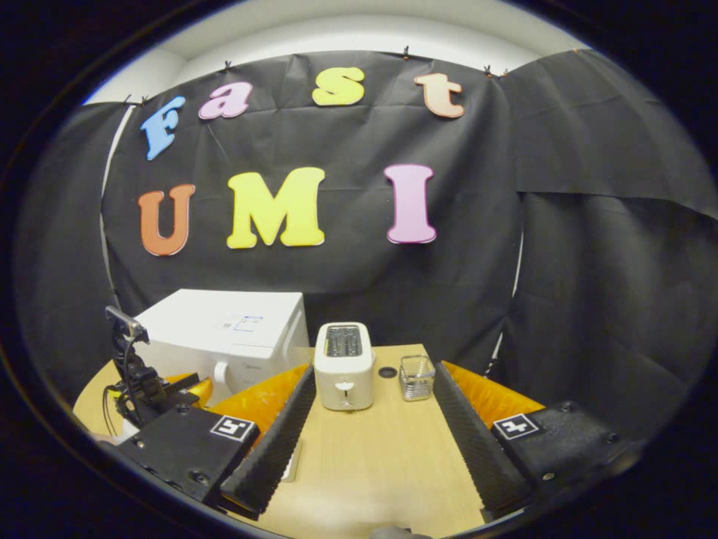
Prompt: depth check: the dark disc at <387, 372> vs the microwave at <224, 333>, which is farther
Response: the dark disc

Prompt: Looking at this photo, what's the depth of the spot at <514, 206>?
Response: 0.721 meters

Prompt: Tell me if the white toaster at <344, 364> is beyond 0.7 meters from the camera.
Response: no

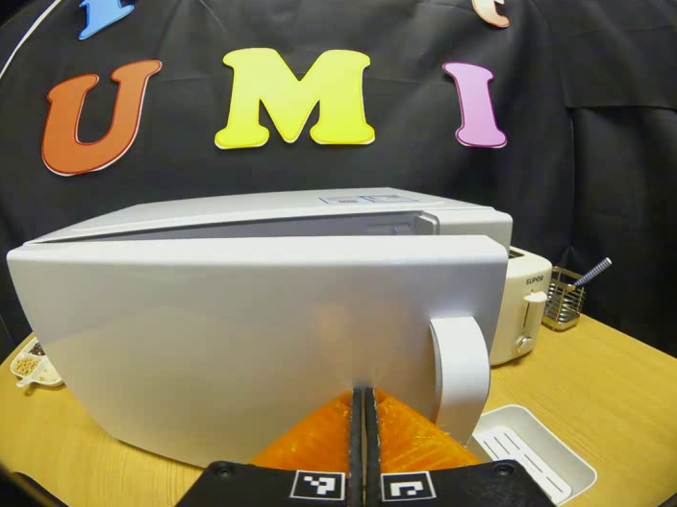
Prompt: depth check: the toaster at <524, 312> vs the handle at <459, 374>, which is farther
Response: the toaster

Prompt: Looking at this photo, what's the depth of the microwave door at <240, 341>?
Response: 0.127 meters

Prompt: Tell me if the spot at <443, 52> is beyond 0.3 meters from the camera.
Response: yes

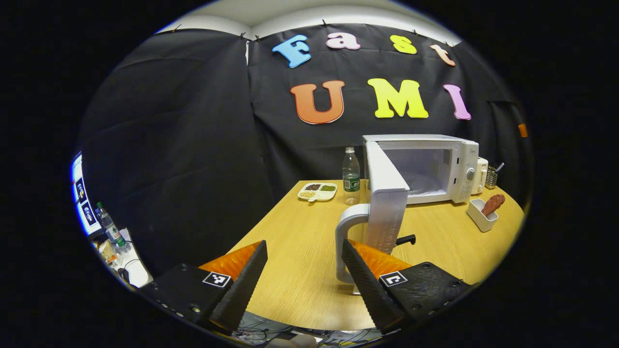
Prompt: depth check: the spot at <246, 180> vs the spot at <332, 274>, which is farther
Response: the spot at <246, 180>

Prompt: Looking at this photo, what's the depth of the divided snack tray at <317, 191>?
Response: 0.620 meters

Prompt: Tell me if the spot at <272, 177> is beyond 2 meters from the camera.
Response: no

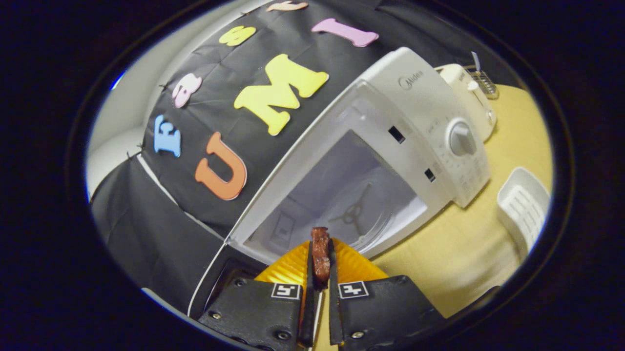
Prompt: depth check: the spot at <231, 173> vs the food at <321, 254>, which is farther
Response: the spot at <231, 173>

Prompt: Looking at this photo, what's the depth of the spot at <233, 161>?
Response: 0.642 meters

Prompt: Tell me if the spot at <276, 184> is beyond 0.2 meters from the camera.
Response: no

